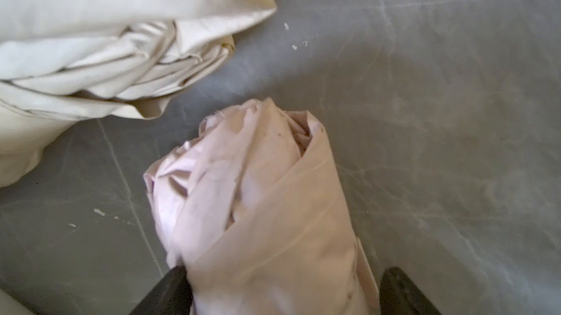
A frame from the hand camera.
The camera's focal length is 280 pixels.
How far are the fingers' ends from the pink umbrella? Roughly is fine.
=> 3 cm
